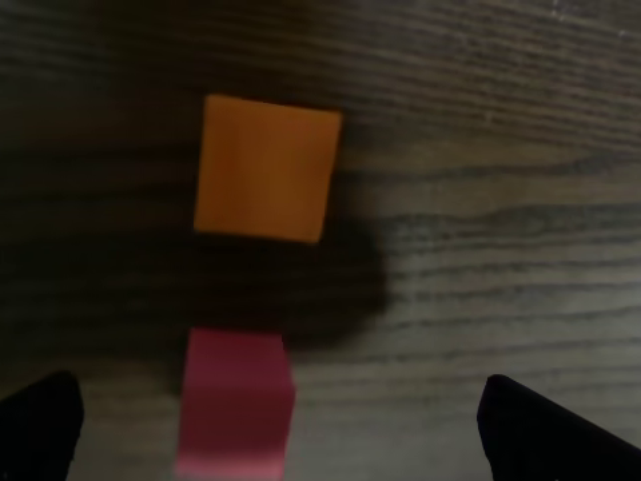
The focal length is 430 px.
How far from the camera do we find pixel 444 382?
13.7 cm

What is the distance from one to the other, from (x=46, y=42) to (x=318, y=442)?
0.426ft

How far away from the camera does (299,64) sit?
0.340 feet

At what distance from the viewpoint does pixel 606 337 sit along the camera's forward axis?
14.6 cm

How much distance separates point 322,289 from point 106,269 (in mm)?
57

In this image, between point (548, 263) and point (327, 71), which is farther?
point (548, 263)

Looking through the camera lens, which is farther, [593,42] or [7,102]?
[593,42]

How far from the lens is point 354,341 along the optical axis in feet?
0.416

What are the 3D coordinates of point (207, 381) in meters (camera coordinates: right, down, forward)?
(-0.024, 0.030, 0.091)

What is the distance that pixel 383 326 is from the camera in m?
0.128

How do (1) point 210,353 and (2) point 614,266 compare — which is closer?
(1) point 210,353

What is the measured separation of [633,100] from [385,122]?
0.070 meters

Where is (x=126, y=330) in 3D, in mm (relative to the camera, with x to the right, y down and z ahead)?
(-52, 24, 111)

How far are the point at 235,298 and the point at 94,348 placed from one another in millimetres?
40

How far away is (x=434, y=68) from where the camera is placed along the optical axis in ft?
0.365

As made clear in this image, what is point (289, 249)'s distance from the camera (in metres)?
0.115

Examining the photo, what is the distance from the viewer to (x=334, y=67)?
106 millimetres

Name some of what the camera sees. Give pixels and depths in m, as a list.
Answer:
- orange cube (263,169): 0.082 m
- pink cube (235,400): 0.091 m
